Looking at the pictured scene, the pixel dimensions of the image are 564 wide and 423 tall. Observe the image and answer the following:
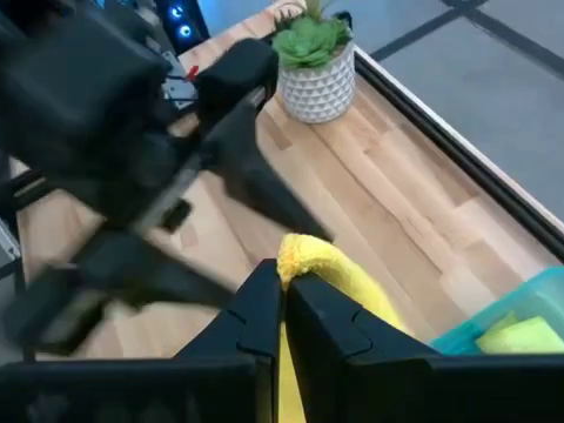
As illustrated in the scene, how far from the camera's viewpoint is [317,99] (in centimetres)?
64.3

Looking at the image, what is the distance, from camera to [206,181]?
687mm

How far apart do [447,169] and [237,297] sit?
1.948 ft

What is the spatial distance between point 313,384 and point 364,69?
725 mm

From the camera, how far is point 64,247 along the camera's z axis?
0.670m

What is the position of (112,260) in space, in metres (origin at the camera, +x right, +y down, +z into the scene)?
(-0.072, 0.021, 0.156)

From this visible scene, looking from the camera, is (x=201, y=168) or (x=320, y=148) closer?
(x=201, y=168)

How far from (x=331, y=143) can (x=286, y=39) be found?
0.187 metres

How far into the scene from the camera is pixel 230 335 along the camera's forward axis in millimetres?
65

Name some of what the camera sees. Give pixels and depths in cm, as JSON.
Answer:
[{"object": "yellow towel", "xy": [313, 254], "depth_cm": 10.2}, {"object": "lime green towel", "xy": [524, 335], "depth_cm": 44.5}, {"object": "bin", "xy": [490, 317], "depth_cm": 44.9}]

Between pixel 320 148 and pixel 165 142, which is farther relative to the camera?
pixel 320 148

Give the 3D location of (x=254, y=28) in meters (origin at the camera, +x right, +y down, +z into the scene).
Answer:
(-0.064, -0.416, 0.866)

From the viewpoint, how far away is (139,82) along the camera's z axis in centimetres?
14.2

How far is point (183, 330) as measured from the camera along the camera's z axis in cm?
55.7

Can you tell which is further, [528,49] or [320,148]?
[528,49]

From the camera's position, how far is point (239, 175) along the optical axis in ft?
0.637

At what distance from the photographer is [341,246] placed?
22.79 inches

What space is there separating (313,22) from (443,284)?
431 millimetres
